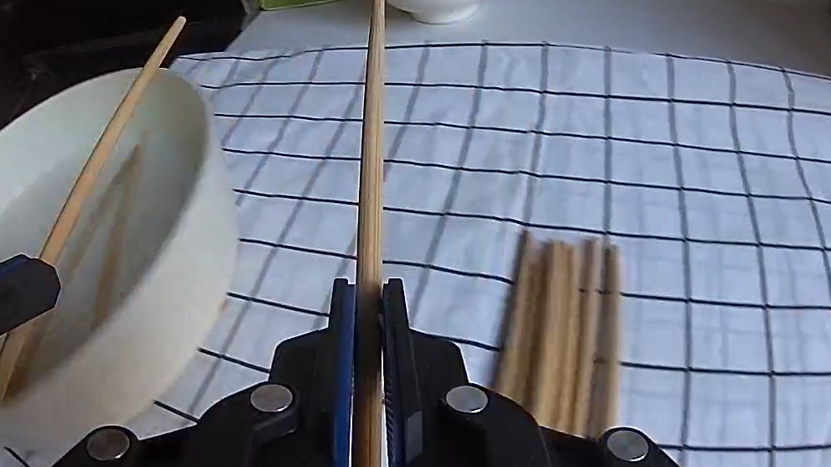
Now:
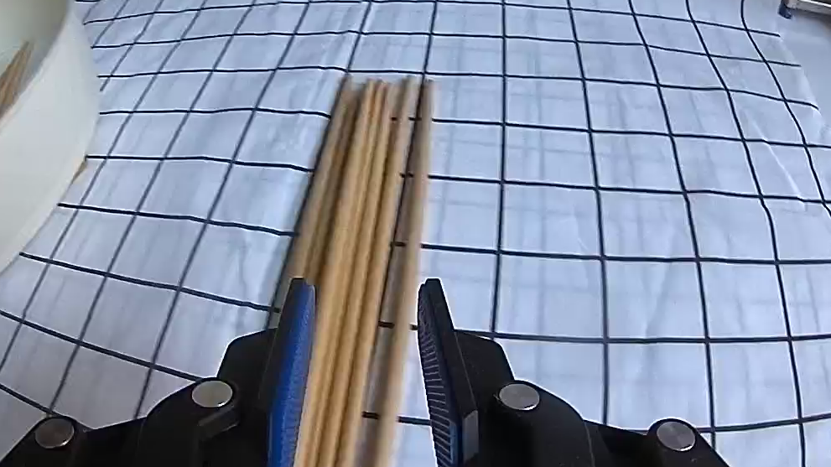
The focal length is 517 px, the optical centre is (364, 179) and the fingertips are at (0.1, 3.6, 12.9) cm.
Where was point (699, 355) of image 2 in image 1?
out of view
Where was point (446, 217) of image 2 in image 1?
[634, 409]
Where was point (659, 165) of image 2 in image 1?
[823, 344]
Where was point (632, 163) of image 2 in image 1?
[801, 343]
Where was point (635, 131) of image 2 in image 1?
[804, 305]
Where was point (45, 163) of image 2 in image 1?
[188, 309]
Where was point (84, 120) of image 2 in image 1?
[225, 254]
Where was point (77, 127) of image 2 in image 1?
[221, 269]
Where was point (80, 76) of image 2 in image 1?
[224, 213]
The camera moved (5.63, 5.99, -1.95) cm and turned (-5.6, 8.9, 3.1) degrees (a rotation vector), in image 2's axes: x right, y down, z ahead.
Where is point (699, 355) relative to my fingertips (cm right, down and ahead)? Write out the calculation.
In image 1: out of view, so can't triangulate
Estimated depth: about 17.0 cm
Right of the camera: about 13.8 cm
Down from the camera: about 7.2 cm
Offset = (right, down, depth) - fingertips = (13.8, 7.2, 17.0) - (0.1, 3.6, 12.9) = (13.7, 3.6, 4.1) cm
Between the fingers? no
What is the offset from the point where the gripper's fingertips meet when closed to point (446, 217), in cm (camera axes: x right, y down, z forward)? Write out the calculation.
In image 1: (634, 409)
Lens distortion: too large to triangulate
Estimated depth: about 23.5 cm
Right of the camera = (x - centre x) * depth / focal length = (446 - 364) * 23.5 / 517 = 3.7 cm
Down from the camera = (y - centre y) * depth / focal length = (217 - 179) * 23.5 / 517 = 1.7 cm
Offset = (right, down, depth) - fingertips = (3.7, 1.7, 23.5) - (0.1, 3.6, 12.9) = (3.6, -1.9, 10.6) cm
Between the fingers? no
